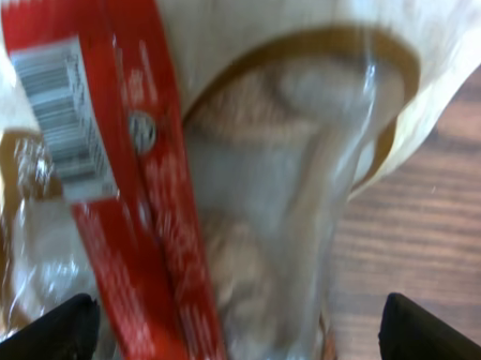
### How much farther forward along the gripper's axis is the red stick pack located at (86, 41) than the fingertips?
0.007 m

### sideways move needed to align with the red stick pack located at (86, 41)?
left by 0.029 m

